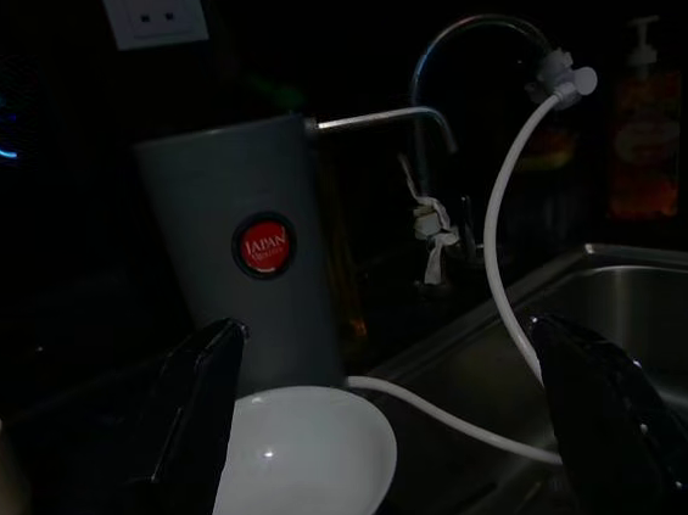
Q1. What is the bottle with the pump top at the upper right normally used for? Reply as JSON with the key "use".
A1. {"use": "dispensing liquid such as soap by pressing the pump"}

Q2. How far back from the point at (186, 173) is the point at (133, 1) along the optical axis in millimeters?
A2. Depth difference is 85 mm.

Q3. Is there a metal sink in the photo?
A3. Yes, on the right side.

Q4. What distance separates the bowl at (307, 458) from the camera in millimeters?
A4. Around 343 mm.

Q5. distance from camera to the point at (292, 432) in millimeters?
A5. The depth is 354 mm.

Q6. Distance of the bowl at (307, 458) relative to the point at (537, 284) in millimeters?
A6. Just about 425 mm.

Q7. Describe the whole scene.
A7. This is a dimly lit kitchen counter beside a metal sink, with black gripper fingers at the lower left and right. A tall grey appliance with a round red badge and a metal spout stands behind a white dish. A white hose runs from a fitting on the end of a curved tap, and a pump bottle with orange contents is in the background.

